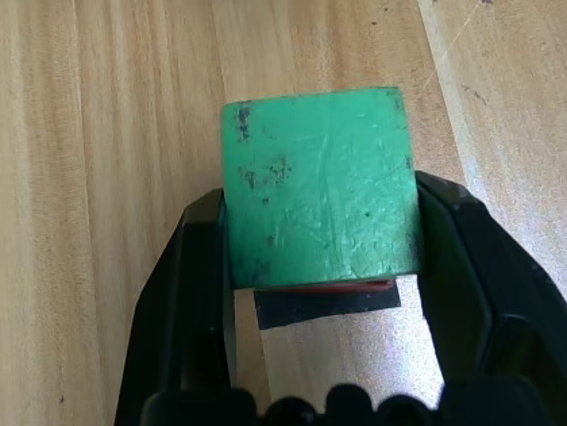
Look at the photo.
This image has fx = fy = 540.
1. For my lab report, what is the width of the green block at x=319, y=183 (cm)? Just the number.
3.9
